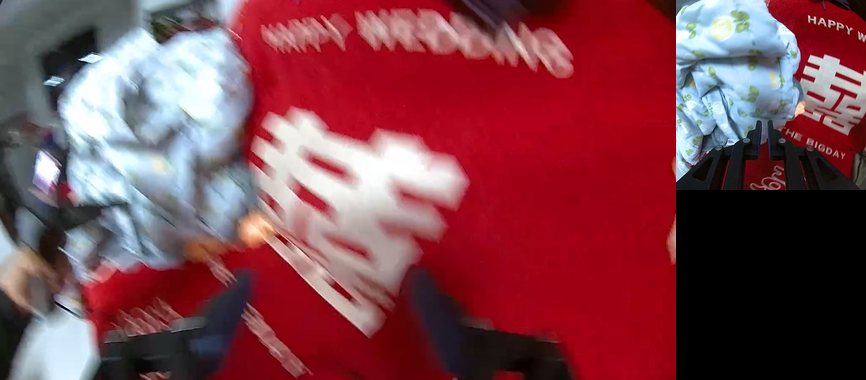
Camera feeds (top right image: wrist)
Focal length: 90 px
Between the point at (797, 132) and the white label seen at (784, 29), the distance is 372 mm.
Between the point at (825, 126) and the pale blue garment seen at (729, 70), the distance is 417 mm.
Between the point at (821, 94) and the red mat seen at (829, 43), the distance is 213 mm.
